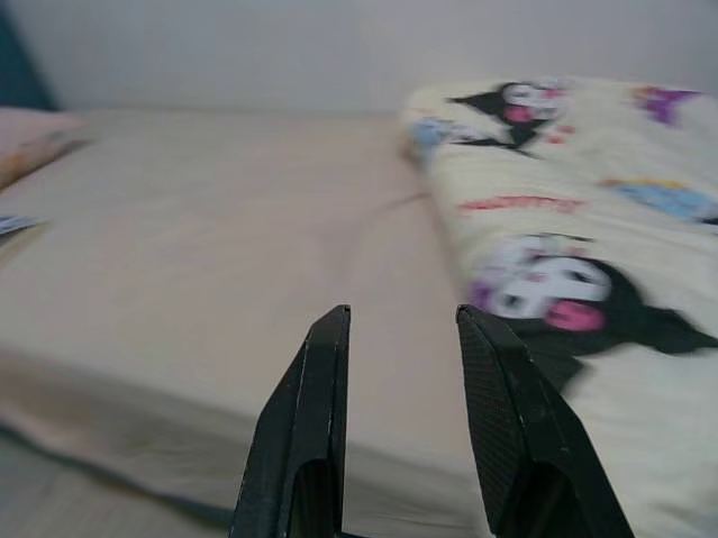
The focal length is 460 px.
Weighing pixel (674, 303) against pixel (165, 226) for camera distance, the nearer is pixel (674, 303).
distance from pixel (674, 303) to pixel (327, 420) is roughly 43.7 cm
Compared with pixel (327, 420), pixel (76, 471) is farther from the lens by 89.9 cm.
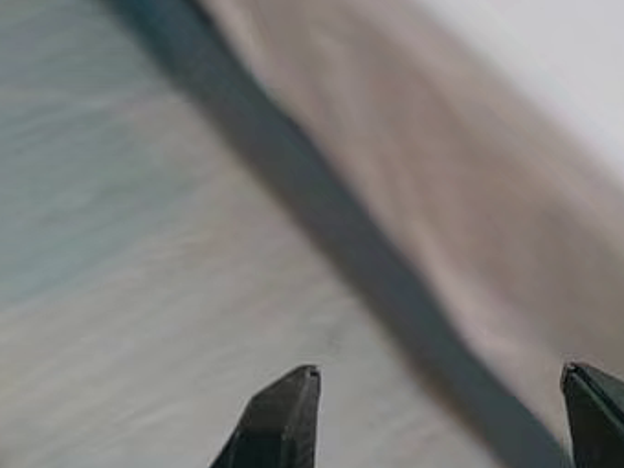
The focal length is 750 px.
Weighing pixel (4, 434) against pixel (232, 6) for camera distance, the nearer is pixel (232, 6).
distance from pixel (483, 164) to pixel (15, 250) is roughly 64.9 cm
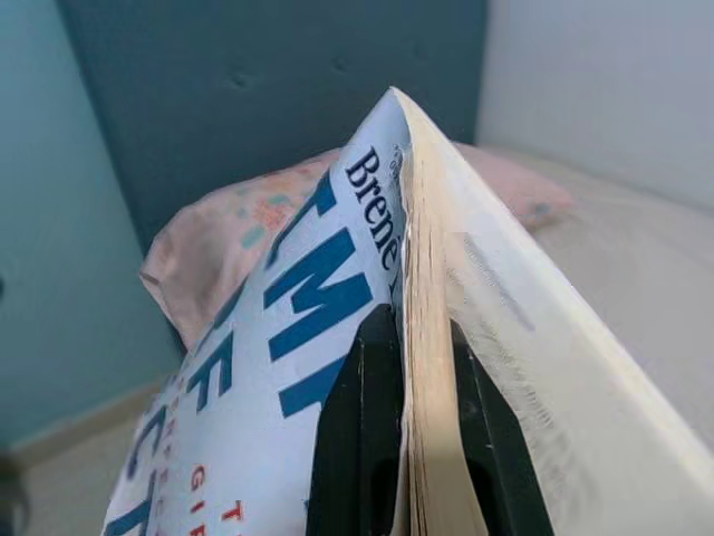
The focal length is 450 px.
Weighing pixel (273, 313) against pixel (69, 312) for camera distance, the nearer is pixel (273, 313).
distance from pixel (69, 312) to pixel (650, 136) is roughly 115.0 cm
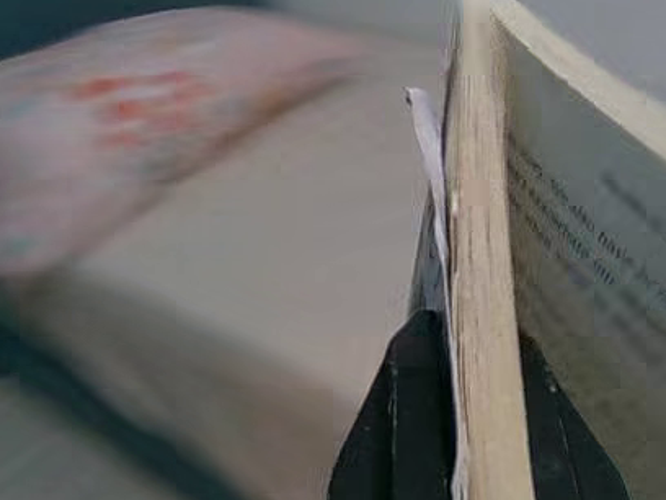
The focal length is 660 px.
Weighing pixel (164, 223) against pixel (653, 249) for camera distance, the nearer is pixel (653, 249).
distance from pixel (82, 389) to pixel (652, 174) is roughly 95.1 cm
